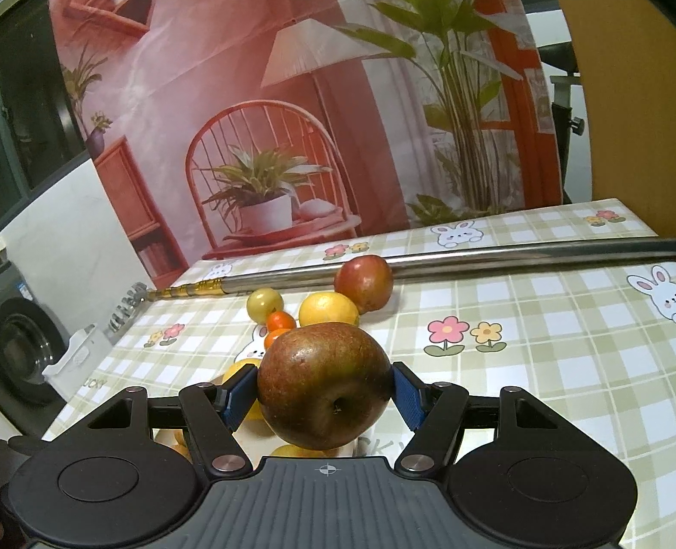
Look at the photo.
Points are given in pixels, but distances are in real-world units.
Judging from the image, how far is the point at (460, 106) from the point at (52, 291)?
178.3 cm
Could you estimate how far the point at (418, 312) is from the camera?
34.4 cm
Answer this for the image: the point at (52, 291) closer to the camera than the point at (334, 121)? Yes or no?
no
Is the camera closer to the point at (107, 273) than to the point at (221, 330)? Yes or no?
no
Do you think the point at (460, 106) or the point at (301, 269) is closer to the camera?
the point at (301, 269)
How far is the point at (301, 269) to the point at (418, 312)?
19.2 cm
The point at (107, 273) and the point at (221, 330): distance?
111.1 cm
